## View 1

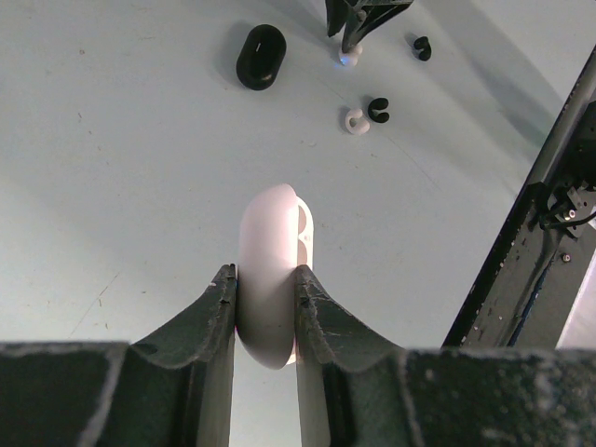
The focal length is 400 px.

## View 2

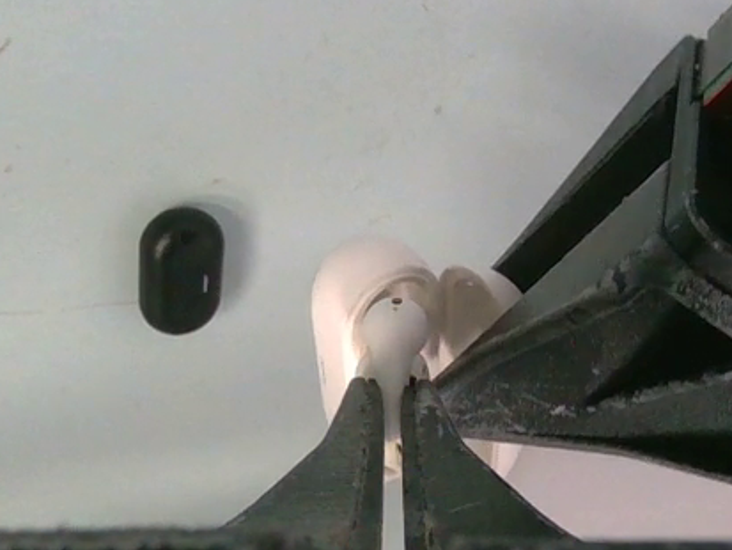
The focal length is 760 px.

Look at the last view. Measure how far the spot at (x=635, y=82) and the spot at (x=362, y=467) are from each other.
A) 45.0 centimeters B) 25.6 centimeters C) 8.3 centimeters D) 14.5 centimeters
A) 45.0 centimeters
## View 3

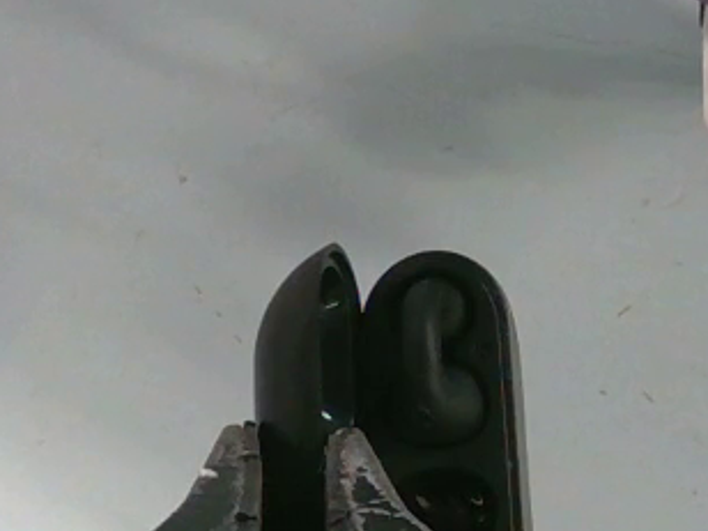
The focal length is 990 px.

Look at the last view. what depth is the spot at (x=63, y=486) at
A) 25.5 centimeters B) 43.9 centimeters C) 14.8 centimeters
B) 43.9 centimeters
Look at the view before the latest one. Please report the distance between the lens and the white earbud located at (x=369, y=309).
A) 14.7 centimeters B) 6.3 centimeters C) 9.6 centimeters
A) 14.7 centimeters
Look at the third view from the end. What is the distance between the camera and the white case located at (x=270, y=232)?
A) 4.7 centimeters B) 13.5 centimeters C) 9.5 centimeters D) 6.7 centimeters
B) 13.5 centimeters
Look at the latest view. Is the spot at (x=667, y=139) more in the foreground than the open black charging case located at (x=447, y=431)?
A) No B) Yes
A) No
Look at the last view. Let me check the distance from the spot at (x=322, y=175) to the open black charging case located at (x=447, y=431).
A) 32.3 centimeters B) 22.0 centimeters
A) 32.3 centimeters
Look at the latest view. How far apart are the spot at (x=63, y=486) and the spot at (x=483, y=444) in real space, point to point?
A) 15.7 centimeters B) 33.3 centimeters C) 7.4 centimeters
B) 33.3 centimeters
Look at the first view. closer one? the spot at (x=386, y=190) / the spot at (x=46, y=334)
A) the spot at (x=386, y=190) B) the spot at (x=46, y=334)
B) the spot at (x=46, y=334)
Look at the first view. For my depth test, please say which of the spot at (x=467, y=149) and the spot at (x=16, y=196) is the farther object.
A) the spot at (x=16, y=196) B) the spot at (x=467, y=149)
B) the spot at (x=467, y=149)
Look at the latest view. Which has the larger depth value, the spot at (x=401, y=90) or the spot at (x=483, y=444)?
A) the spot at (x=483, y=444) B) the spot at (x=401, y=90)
B) the spot at (x=401, y=90)
